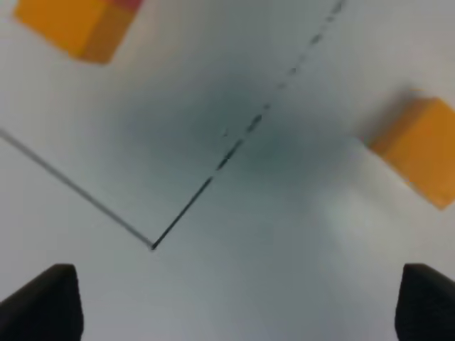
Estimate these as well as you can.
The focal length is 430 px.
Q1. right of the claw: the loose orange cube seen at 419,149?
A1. Yes.

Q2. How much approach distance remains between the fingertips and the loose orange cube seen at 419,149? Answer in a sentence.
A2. The gripper's remaining advance to be level with the loose orange cube seen at 419,149 is 110 millimeters.

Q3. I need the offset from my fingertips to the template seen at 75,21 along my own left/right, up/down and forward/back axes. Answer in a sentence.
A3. The fingertips will meet the template seen at 75,21 after a gripper-frame move of 86 millimeters left, 59 millimeters up and 144 millimeters forward.

